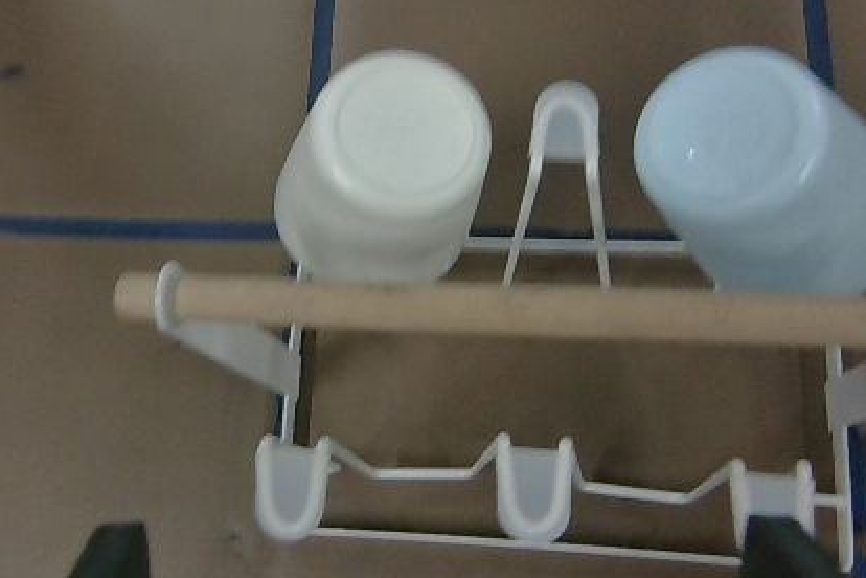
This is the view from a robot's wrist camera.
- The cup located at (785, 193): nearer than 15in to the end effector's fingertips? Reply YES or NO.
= YES
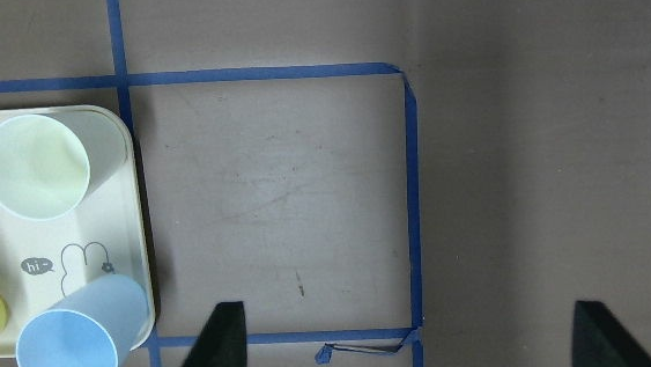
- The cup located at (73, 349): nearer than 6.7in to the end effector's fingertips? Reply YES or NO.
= NO
